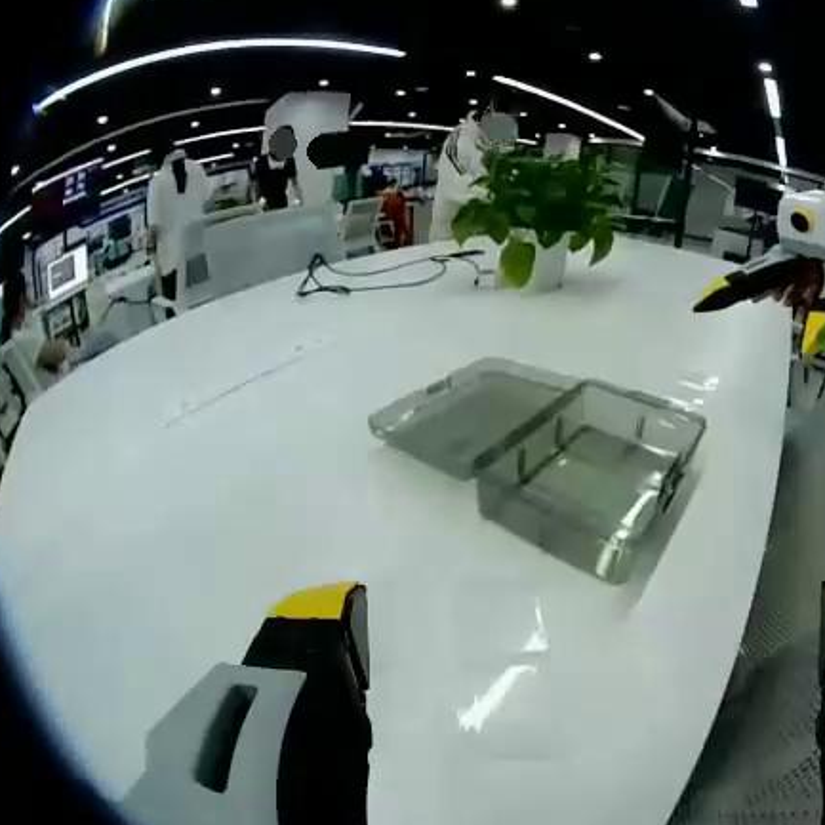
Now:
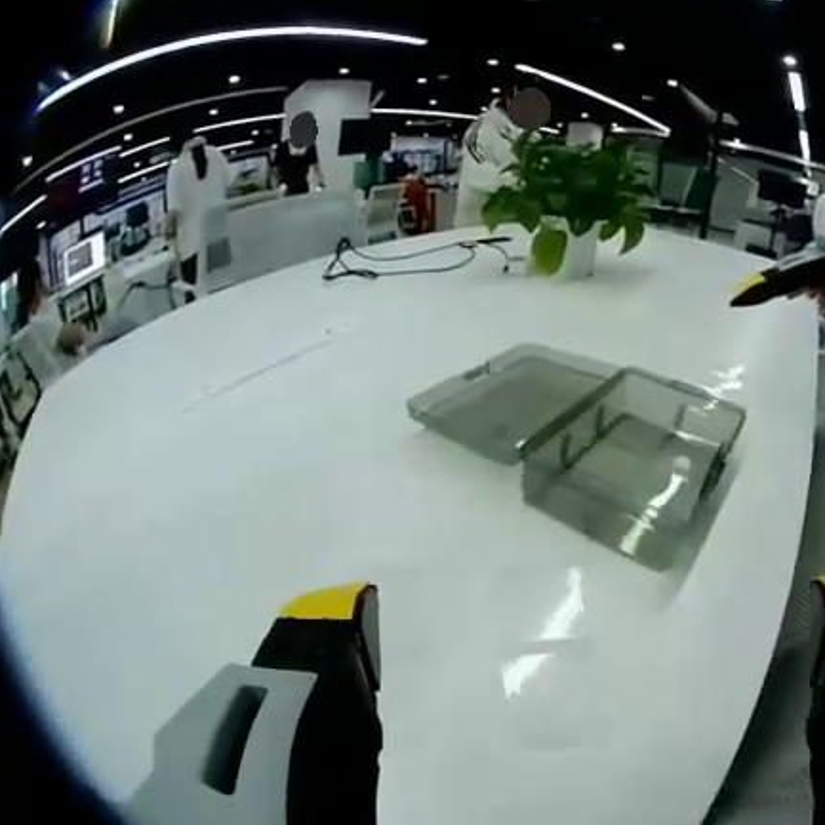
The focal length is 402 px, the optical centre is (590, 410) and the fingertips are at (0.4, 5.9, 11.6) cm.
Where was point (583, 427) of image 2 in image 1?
[542, 440]
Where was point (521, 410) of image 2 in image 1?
[481, 424]
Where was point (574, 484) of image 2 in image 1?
[528, 498]
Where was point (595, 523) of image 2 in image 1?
[551, 536]
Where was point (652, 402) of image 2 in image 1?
[612, 414]
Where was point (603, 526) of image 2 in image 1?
[559, 540]
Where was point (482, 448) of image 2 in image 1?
[440, 463]
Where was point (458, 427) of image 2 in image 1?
[419, 443]
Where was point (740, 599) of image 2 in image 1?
[699, 612]
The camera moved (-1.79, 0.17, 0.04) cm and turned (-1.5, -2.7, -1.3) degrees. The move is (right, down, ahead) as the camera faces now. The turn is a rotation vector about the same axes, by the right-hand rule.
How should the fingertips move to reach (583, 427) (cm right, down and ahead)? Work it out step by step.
Same point in image 1: (542, 440)
Lens distortion: small
With the camera's turn undone = (542, 440) rotated by (1.5, 2.7, 1.3) degrees = (561, 428)
Parallax in x = 561 - 583 = -22 px
Pixels from centre = 561 - 590 = -29 px
Depth = (focal length · move right - pixels from centre · move ahead) / parallax = (402 · (-1.79) - (-29) · 0.04) / (-22) = (-719.58 - (-1.16)) / (-22) = -718.42 / (-22) = 32.7 cm
Right of the camera = (x - centre x) · depth / focal length = (583 - 590) · 32.7 / 402 = -0.6 cm
Down from the camera = (y - centre y) · depth / focal length = (427 - 410) · 32.7 / 402 = 1.4 cm
Offset = (right, down, depth) - fingertips = (-0.6, 1.4, 32.7) - (0.4, 5.9, 11.6) = (-1.0, -4.5, 21.1) cm
Would closing now pinch that exact spot? no
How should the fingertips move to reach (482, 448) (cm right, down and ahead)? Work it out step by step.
Same point in image 1: (440, 463)
Lens distortion: too large to triangulate
Depth ≈ 26.9 cm
Right of the camera ≈ -7.4 cm
Down from the camera ≈ 2.6 cm
Offset = (right, down, depth) - fingertips = (-7.4, 2.6, 26.9) - (0.4, 5.9, 11.6) = (-7.8, -3.3, 15.3) cm
Would closing now pinch that exact spot? no
